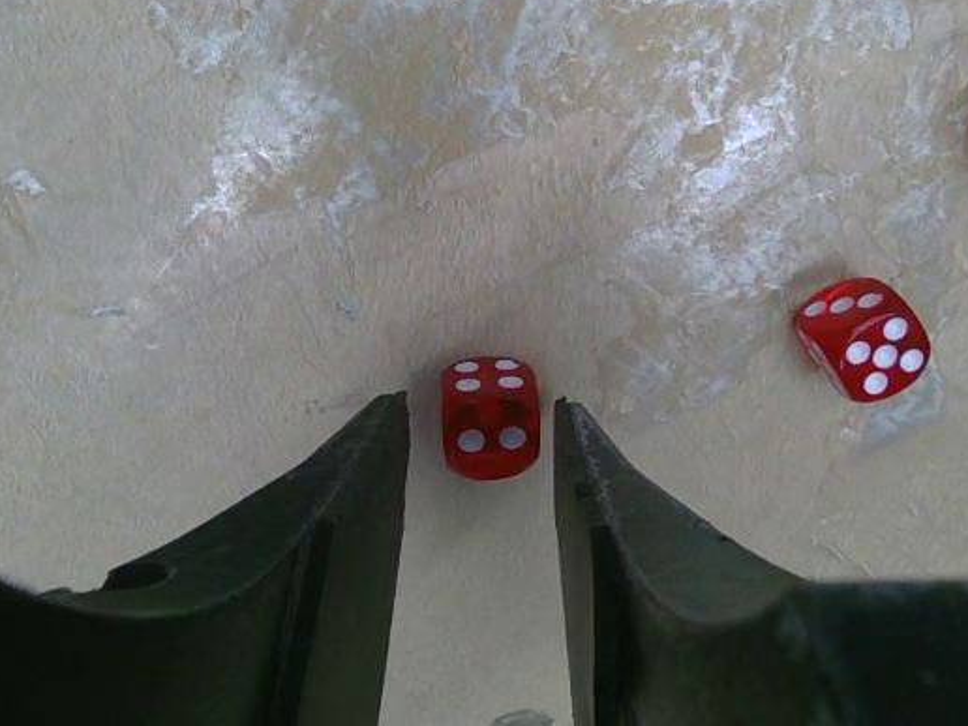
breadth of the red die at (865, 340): 1.8 cm.
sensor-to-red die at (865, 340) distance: 14.4 cm.
